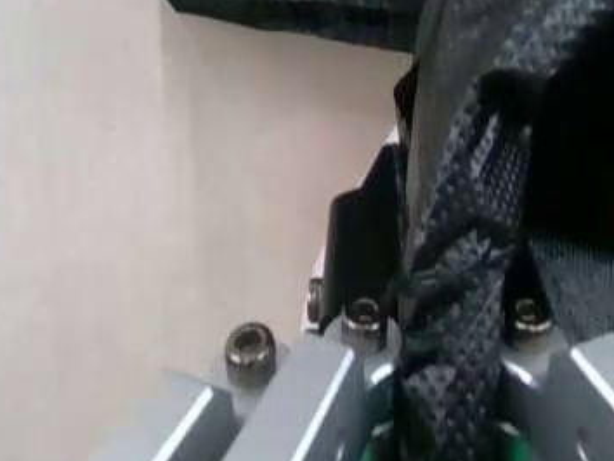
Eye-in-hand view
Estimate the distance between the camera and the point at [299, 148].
About 15.1 in.

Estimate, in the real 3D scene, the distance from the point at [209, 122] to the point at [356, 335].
About 11.4 in.

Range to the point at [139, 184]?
About 15.2 in.

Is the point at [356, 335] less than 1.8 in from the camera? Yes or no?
No.

